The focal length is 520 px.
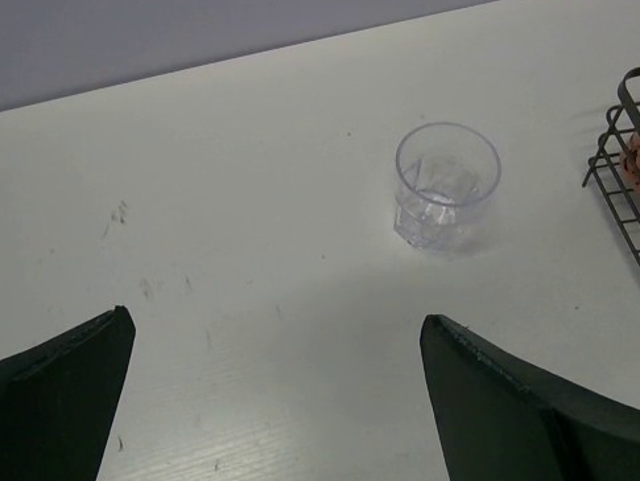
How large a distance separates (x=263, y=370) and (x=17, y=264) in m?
0.256

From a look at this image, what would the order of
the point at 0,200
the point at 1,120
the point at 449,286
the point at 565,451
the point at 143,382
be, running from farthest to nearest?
the point at 1,120
the point at 0,200
the point at 449,286
the point at 143,382
the point at 565,451

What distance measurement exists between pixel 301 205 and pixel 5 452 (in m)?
0.427

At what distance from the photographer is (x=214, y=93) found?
0.573 metres

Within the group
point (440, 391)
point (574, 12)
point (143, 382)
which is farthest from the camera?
point (574, 12)

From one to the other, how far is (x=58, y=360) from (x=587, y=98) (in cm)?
60.8

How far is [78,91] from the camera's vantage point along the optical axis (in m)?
0.573

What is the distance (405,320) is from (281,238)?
0.136 m

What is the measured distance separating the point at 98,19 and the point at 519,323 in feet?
1.615

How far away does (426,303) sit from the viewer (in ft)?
1.495

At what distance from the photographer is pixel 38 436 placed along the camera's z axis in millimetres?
94

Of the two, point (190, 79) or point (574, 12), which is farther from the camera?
point (574, 12)

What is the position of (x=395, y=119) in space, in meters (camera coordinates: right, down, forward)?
(0.079, -0.128, 0.557)

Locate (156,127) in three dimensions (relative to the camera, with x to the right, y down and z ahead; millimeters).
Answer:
(-176, -121, 550)

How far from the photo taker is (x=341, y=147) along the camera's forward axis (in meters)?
0.538

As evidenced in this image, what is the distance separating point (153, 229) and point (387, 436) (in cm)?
28.2

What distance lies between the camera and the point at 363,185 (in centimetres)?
51.6

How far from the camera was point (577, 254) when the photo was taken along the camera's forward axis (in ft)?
1.576

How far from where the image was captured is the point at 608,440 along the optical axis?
62 mm

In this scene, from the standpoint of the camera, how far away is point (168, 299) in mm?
455

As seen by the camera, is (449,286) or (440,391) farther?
(449,286)

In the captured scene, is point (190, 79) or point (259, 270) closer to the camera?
point (259, 270)

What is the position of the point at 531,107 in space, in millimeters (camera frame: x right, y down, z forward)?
(225, -141, 566)
